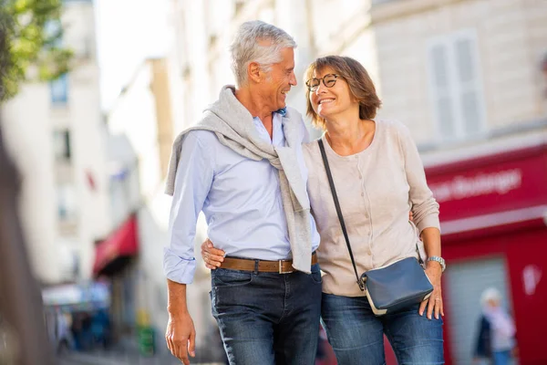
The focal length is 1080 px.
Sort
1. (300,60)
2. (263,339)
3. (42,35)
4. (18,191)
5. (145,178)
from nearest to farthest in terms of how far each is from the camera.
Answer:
(18,191) < (263,339) < (42,35) < (300,60) < (145,178)

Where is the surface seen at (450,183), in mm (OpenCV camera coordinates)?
(3233, 25, 19750)

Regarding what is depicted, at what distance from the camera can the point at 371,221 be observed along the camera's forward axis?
3.96 m

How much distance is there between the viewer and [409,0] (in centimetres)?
1945

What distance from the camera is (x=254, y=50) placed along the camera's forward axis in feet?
12.7

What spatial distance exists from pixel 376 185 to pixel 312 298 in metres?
0.48

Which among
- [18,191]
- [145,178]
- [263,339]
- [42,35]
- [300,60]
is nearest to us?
[18,191]

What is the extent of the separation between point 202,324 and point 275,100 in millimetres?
28995

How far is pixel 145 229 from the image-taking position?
40.2 metres

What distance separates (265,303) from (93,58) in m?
57.0

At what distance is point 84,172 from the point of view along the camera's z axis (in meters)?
58.4

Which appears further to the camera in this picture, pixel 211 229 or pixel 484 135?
pixel 484 135

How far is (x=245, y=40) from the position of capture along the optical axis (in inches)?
154

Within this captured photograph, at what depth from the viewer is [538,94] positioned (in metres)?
18.0

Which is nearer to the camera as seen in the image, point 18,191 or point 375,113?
point 18,191

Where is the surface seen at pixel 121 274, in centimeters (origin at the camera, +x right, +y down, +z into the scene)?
(-665, 401, 4744)

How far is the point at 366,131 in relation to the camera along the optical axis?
4.16 metres

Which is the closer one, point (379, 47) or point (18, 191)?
point (18, 191)

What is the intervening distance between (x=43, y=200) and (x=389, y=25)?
61.3 ft

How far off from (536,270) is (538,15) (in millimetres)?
4332

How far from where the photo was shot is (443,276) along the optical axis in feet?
65.0

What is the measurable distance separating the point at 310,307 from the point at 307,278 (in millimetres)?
101

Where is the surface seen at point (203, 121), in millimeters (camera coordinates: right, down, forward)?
(-247, -215, 3844)
